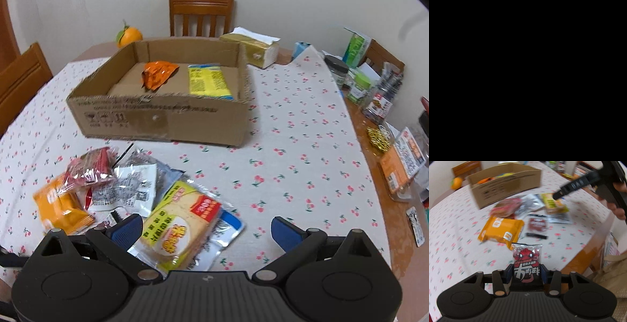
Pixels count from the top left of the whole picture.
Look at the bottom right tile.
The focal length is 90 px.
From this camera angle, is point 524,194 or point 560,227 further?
point 524,194

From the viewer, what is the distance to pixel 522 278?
0.398 ft

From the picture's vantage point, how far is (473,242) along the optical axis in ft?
0.625

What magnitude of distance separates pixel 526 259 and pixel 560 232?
0.394ft

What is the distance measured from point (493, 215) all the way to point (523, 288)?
18.0 centimetres

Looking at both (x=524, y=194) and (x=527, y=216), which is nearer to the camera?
(x=527, y=216)

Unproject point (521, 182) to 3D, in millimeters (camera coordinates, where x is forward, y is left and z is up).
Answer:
(254, 19, 203)

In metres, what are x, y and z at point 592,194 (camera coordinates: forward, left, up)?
(0.355, -0.362, 0.274)

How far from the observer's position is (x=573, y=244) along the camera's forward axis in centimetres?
19.4

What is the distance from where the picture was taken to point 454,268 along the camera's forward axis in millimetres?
156

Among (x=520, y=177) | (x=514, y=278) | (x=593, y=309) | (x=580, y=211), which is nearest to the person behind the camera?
(x=593, y=309)

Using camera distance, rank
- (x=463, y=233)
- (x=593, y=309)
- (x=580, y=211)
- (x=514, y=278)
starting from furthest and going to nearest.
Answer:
1. (x=580, y=211)
2. (x=463, y=233)
3. (x=514, y=278)
4. (x=593, y=309)

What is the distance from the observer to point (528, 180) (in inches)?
10.24

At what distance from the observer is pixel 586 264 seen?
170mm

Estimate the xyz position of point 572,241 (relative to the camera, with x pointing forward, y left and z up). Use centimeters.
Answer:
(19.8, -10.6, 0.5)

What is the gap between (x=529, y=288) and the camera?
11.3 cm

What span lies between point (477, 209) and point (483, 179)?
0.823ft

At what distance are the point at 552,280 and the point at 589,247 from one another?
17.5 centimetres

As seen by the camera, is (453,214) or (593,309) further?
(453,214)

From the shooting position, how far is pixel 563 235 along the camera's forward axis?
206mm

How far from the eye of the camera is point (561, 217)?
23.1 cm

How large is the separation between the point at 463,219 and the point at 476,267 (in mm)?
166

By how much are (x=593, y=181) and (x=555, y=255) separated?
6.18 inches
